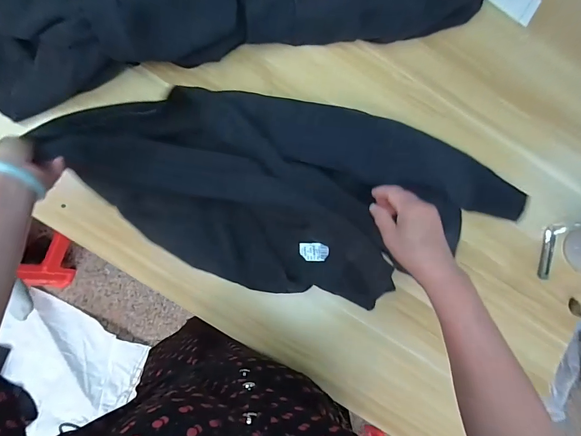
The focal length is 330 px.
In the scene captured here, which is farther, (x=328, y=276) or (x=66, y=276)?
(x=66, y=276)

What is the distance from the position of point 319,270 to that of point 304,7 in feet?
1.460

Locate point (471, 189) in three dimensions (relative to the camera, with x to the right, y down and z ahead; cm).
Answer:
(33.6, -5.3, 61.9)

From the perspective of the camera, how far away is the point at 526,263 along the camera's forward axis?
0.641 metres

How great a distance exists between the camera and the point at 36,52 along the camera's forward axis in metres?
0.524

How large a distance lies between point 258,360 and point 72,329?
1.047m

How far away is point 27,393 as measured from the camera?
3.676 feet

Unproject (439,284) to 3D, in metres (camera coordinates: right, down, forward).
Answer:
(0.153, 0.068, 0.342)

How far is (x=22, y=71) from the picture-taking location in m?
0.538

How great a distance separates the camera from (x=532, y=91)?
662 millimetres

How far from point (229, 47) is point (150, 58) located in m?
0.132

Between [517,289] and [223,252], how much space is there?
558 mm

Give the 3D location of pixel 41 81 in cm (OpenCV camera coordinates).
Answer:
(-39.8, -21.8, 53.6)

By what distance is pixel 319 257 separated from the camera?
1.835ft

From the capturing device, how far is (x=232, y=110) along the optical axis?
1.739 ft

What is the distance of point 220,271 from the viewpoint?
1.819 feet

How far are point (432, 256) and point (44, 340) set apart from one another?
52.63 inches

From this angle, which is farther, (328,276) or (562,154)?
(562,154)

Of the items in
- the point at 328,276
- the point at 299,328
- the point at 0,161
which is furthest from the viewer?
the point at 299,328

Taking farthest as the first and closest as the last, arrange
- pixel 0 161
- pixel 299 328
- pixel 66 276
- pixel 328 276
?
pixel 66 276, pixel 299 328, pixel 328 276, pixel 0 161

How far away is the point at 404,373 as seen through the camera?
23.26 inches

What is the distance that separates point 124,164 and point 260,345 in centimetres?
37.9
